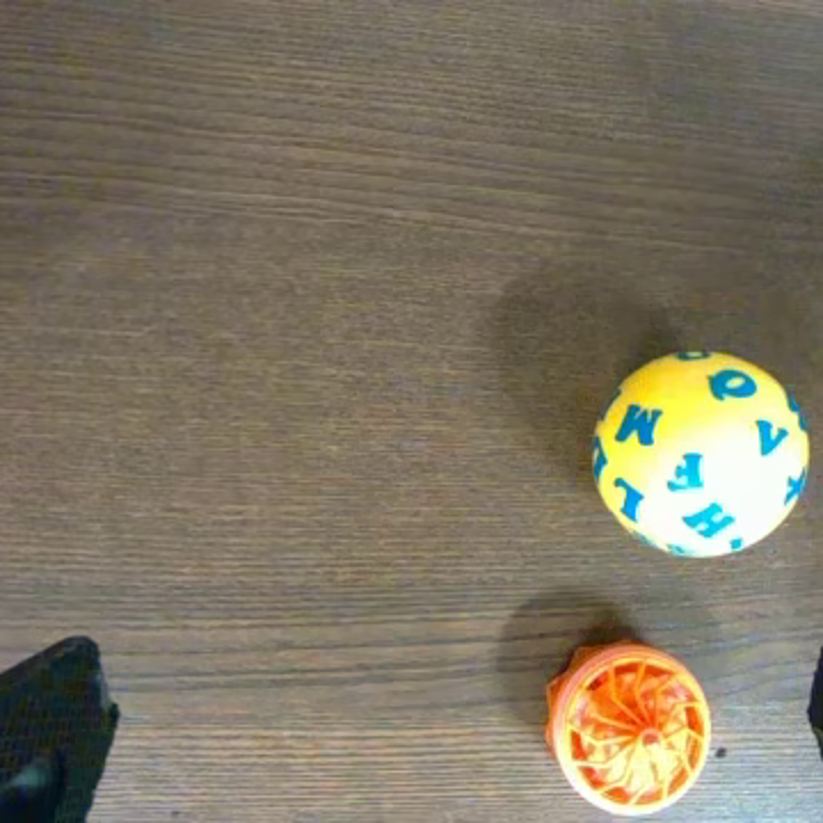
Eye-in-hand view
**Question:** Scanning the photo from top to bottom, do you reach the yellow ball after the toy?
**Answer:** no

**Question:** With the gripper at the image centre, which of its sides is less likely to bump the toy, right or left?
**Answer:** left

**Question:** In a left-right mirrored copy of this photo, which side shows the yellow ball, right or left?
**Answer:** left

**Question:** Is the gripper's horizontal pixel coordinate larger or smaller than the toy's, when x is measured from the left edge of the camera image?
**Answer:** smaller

